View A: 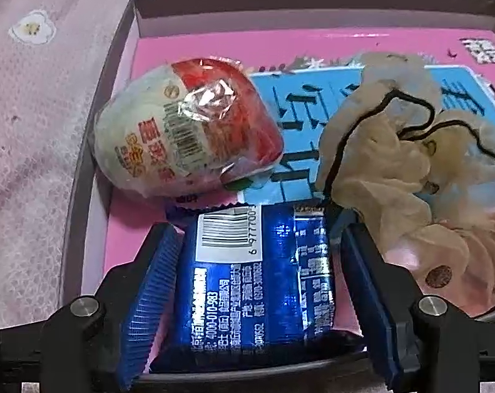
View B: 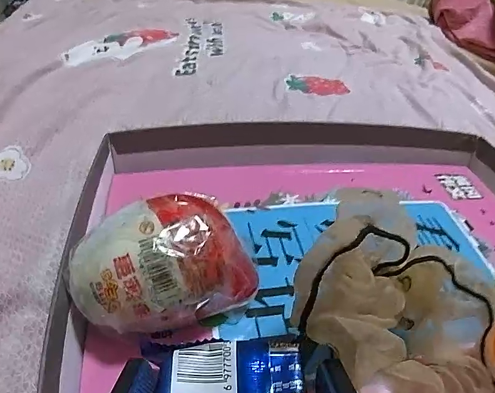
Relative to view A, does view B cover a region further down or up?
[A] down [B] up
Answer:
[B] up
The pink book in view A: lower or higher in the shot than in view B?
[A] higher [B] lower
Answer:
[A] higher
